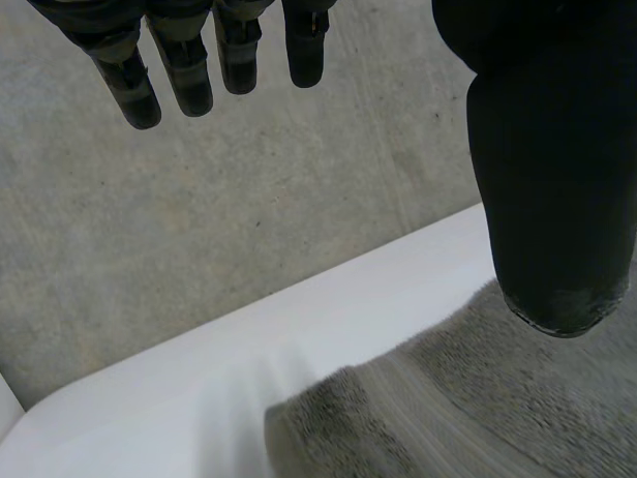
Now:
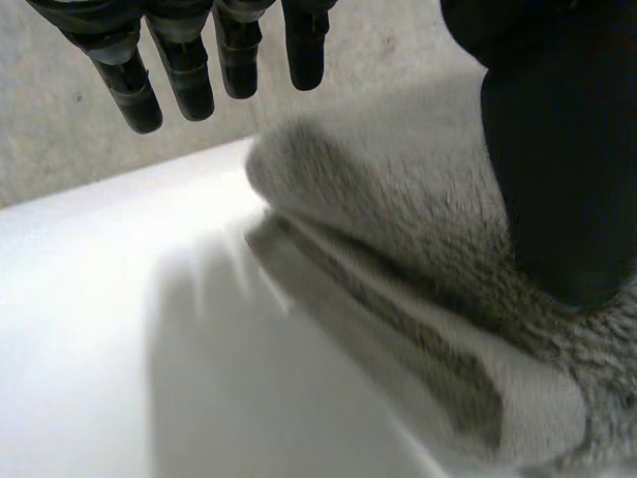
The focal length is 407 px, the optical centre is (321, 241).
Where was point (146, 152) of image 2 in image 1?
[311, 263]
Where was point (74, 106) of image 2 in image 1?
[255, 231]
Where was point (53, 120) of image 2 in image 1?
[238, 245]
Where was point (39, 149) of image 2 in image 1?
[227, 271]
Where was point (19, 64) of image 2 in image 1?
[216, 203]
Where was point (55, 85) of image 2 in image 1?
[241, 216]
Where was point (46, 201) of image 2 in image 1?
[240, 317]
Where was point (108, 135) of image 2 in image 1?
[280, 252]
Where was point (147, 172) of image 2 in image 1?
[320, 282]
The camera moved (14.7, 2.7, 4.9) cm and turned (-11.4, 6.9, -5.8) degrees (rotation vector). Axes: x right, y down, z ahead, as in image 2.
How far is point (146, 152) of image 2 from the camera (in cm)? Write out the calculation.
In image 1: (311, 263)
Lens distortion: small
Without the rotation = (311, 263) rotated by (11.4, -6.9, 5.8) degrees = (263, 178)
Shift in x = 263 - 146 = 117 px
Pixels from centre = 263 - 321 = -58 px
Depth = (focal length * move right - pixels from centre * move ahead) / shift = (407 * 14.7 - (-58) * 4.9) / 117 = (5982.9 - (-284.2)) / 117 = 6267.1 / 117 = 53.6 cm
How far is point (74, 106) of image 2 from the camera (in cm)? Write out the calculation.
In image 1: (255, 231)
Lens distortion: small
Without the rotation = (255, 231) rotated by (11.4, -6.9, 5.8) degrees = (207, 137)
Shift in x = 207 - 74 = 133 px
Pixels from centre = 207 - 321 = -114 px
Depth = (focal length * move right - pixels from centre * move ahead) / shift = (407 * 14.7 - (-114) * 4.9) / 133 = (5982.9 - (-558.6)) / 133 = 6541.5 / 133 = 49.2 cm
